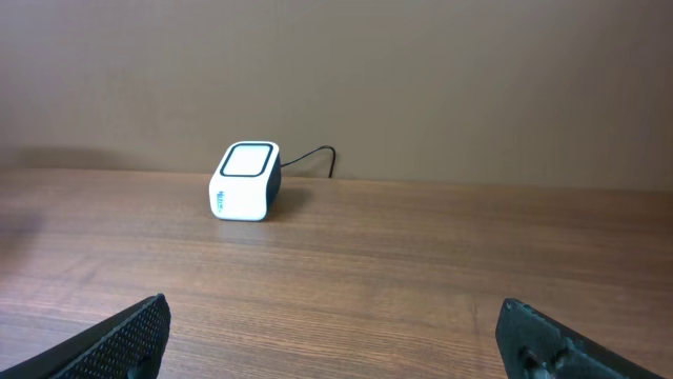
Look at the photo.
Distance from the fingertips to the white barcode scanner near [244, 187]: 42 centimetres.
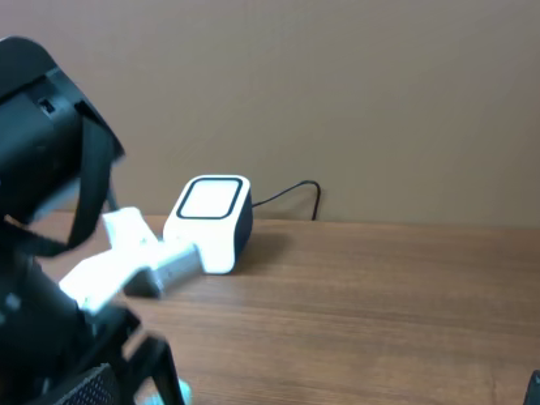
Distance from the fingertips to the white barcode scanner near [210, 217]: 43 centimetres.
